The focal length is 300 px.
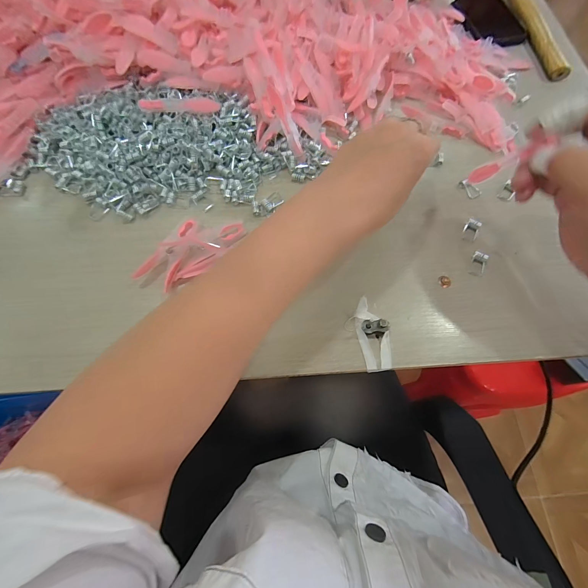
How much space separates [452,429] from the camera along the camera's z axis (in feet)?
1.159

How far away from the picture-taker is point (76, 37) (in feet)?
1.026

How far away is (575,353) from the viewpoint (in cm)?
26.4

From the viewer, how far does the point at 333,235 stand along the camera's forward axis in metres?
0.201

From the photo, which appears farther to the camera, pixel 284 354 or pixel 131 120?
pixel 131 120

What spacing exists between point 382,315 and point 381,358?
38 millimetres

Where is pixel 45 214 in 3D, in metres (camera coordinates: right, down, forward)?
(-0.252, -0.081, 0.305)

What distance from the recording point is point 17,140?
0.313 metres

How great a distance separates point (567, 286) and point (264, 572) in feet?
1.053

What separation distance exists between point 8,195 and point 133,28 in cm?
21.8

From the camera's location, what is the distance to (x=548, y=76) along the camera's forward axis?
1.265ft

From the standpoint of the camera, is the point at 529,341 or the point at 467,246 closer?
the point at 529,341

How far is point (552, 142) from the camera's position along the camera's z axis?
0.213 meters

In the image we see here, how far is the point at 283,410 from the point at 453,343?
24.3cm

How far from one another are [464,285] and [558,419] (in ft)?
3.259

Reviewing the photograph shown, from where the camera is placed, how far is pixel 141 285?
27.4cm

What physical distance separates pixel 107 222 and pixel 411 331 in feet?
1.010

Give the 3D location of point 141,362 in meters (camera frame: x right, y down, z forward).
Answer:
(-0.088, 0.039, 0.173)

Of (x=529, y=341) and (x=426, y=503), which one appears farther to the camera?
(x=426, y=503)

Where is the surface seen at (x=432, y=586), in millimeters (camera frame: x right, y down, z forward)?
(83, 177, 182)

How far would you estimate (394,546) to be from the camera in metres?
0.206
